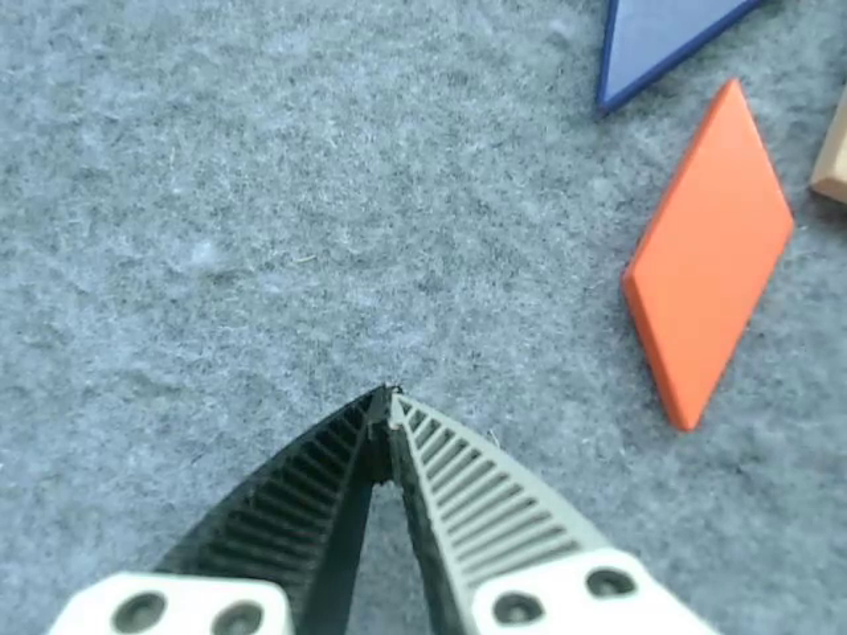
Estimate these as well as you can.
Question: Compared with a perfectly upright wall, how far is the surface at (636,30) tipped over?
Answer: 87 deg

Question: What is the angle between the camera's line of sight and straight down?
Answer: 6 deg

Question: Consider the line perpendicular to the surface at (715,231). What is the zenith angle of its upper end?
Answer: 0 deg

